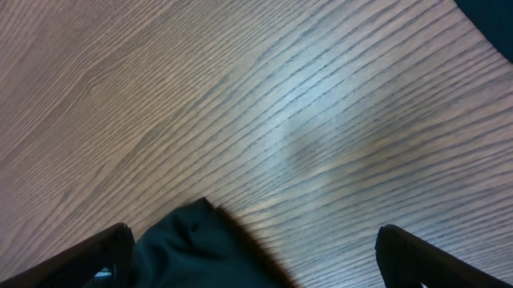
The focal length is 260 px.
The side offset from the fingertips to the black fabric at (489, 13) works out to 16.3cm right.
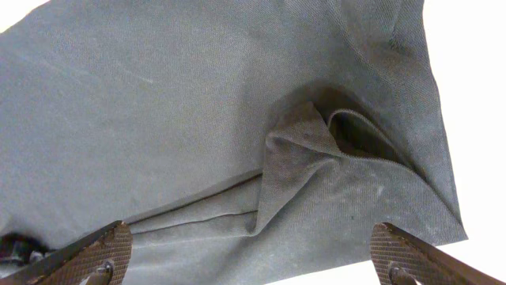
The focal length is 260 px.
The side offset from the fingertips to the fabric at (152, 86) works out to 7.7cm left.
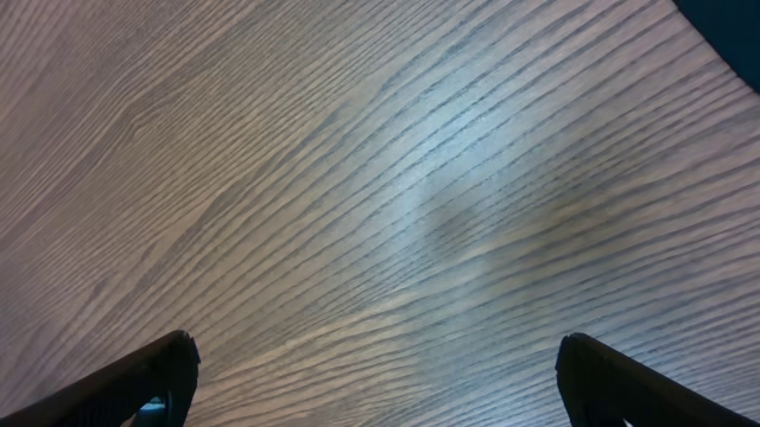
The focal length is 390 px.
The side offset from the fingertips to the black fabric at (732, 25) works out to 16.6cm right.
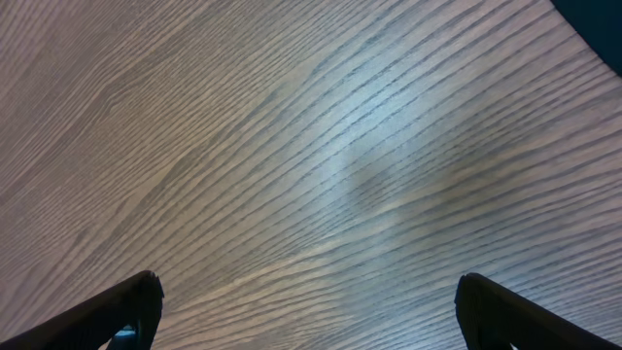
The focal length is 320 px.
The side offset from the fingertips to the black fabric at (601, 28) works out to 16.7cm right.
